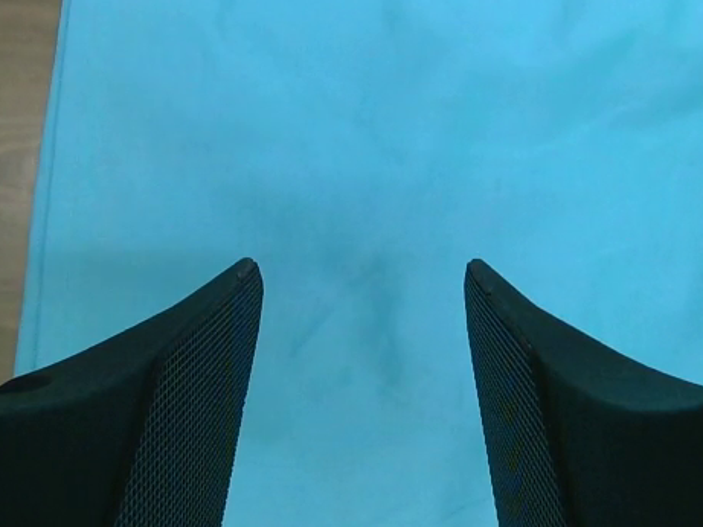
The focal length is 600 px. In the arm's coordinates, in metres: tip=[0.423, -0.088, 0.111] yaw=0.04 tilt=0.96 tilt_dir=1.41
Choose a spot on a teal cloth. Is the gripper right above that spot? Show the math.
Teal cloth: pixel (366, 58)
Where the gripper would land: (306, 258)
Error right in the image ≈ 0.024 m
Error up in the image ≈ 0.083 m
Image right, in the arm's axes = (cos(yaw), sin(yaw)) = (cos(0.04), sin(0.04)) = (0.999, 0.040)
Image up, in the arm's axes = (-sin(yaw), cos(yaw)) = (-0.040, 0.999)
Move = error right * image right + error up * image up = 0.024 * (0.999, 0.040) + 0.083 * (-0.040, 0.999) = (0.021, 0.084) m
New position = tip + move = (0.423, -0.088) + (0.021, 0.084) = (0.444, -0.004) m
Distance to move = sqrt(0.021^2 + 0.084^2) = 0.087 m
Lined up (within 0.02 m)? 0.087 >= 0.02, so no
